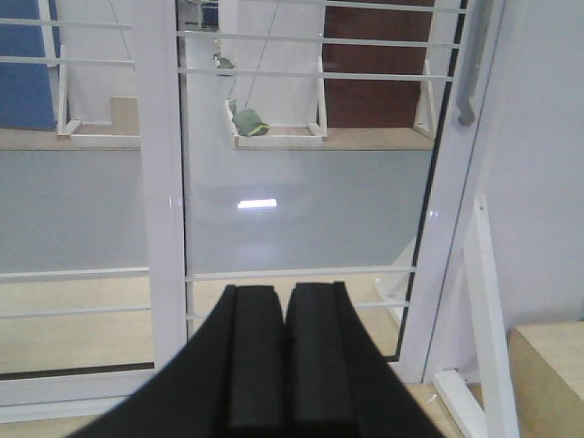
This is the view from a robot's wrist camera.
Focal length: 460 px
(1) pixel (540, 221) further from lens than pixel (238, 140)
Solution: Yes.
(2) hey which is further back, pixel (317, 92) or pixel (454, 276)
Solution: Pixel (454, 276).
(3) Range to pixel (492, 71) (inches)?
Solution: Approximately 38.0 inches.
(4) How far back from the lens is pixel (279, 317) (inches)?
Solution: Approximately 4.0 inches.
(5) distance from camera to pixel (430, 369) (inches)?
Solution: Approximately 51.9 inches.
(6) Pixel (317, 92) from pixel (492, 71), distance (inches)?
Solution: Approximately 14.3 inches.
